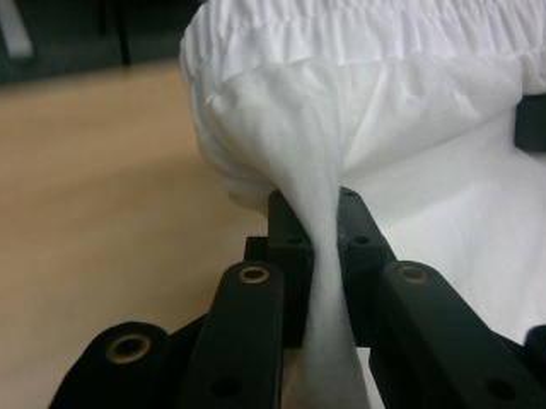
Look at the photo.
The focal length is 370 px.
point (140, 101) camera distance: 33 cm.
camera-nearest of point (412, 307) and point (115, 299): Point (412, 307).
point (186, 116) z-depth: 32 cm.
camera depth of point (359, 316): 8 cm.
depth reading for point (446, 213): 16 cm.
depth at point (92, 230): 24 cm.
